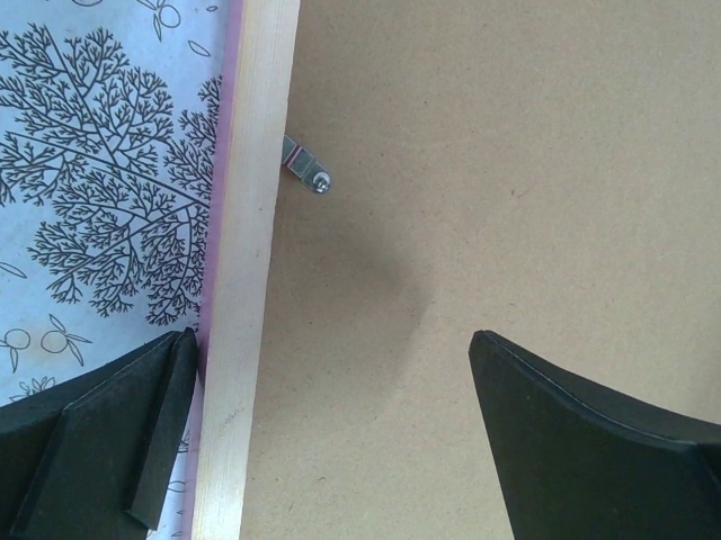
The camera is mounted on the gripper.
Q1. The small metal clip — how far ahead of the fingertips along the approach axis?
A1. Roughly 4.1 cm.

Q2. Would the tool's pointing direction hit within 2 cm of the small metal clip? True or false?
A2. false

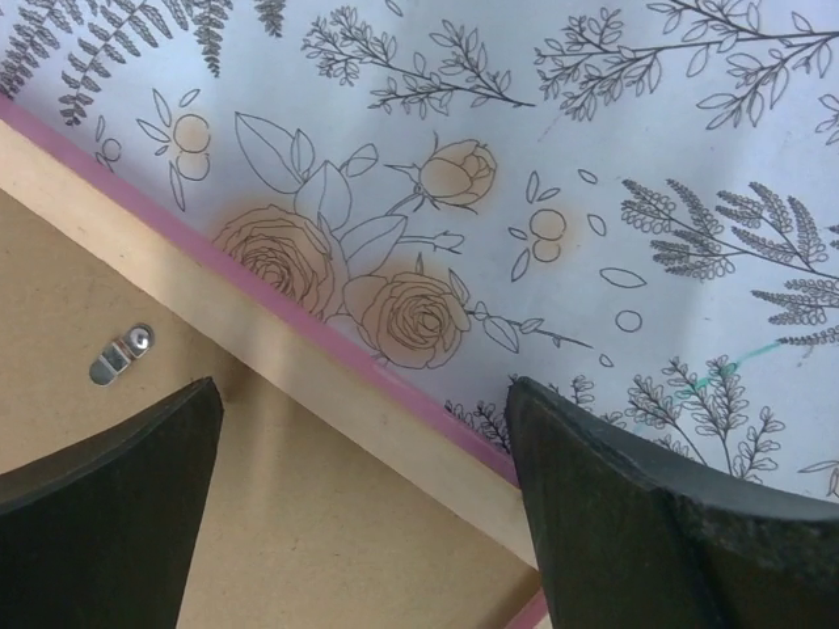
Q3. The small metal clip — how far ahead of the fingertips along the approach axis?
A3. Roughly 1.9 cm.

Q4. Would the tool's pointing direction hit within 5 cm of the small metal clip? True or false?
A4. false

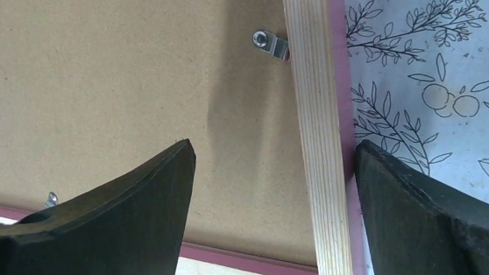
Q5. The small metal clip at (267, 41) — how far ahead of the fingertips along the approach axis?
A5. Roughly 3.2 cm.

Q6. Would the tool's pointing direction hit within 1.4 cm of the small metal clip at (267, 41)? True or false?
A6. false

